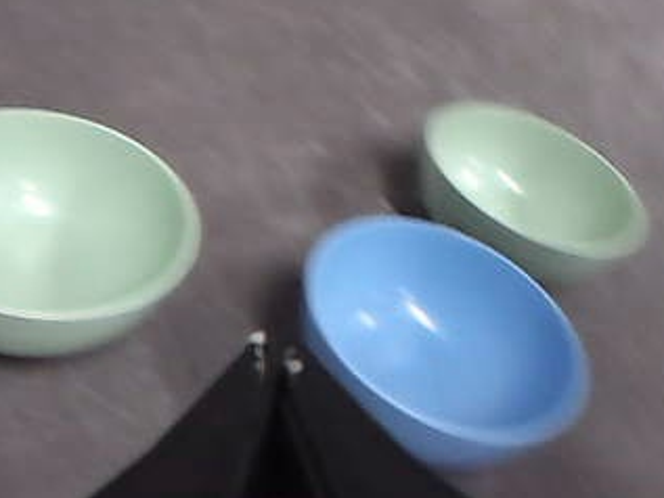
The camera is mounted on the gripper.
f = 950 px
Measure the straight-line distance from the blue bowl near [443, 337] to point [453, 84]. Give it in inches. Return JSON. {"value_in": 12.1}
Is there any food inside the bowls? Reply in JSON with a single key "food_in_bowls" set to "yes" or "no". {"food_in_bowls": "no"}
Camera distance of point [396, 323], in inches? Return JSON. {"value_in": 19.8}
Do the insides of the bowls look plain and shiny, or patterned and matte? They look plain and shiny, with bright reflections of light.
Looking at this photo, would you say the blue bowl near [443, 337] is nearer to the camera than point [153, 388]? Return JSON. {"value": false}
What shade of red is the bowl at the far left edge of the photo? The bowl at the far left edge isn't red; it is pale green.
